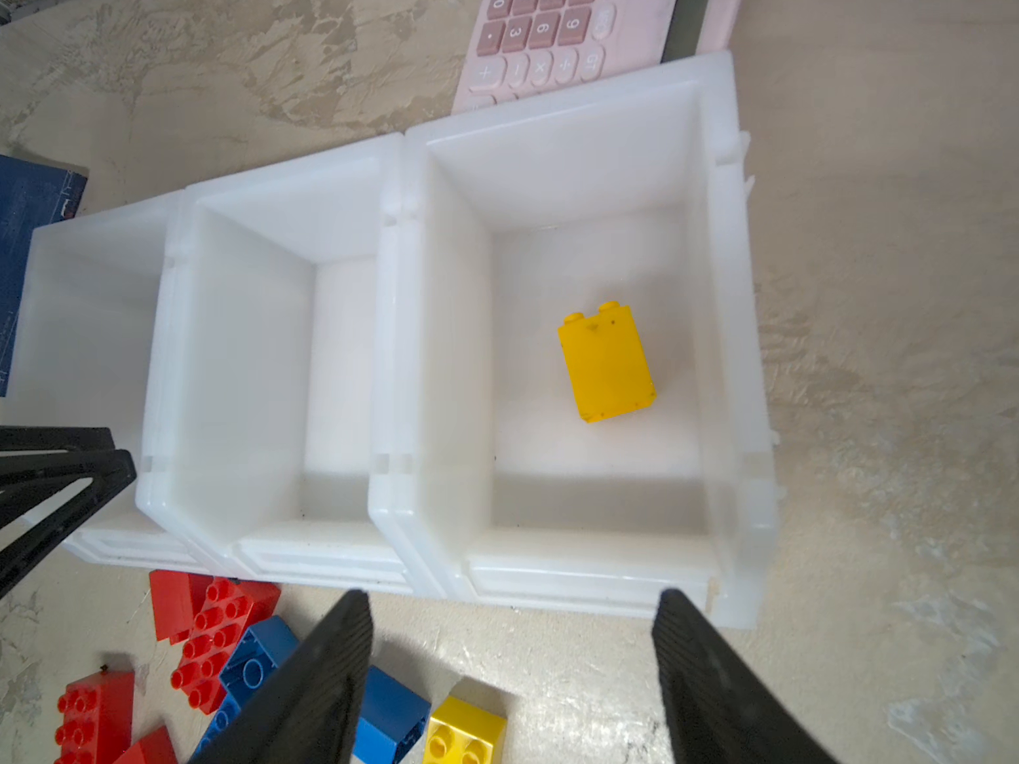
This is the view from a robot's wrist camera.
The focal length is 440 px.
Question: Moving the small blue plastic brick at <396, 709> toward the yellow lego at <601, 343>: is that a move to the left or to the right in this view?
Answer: right

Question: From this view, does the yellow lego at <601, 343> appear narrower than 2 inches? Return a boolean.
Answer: true

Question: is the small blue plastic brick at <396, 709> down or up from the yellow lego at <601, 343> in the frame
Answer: down

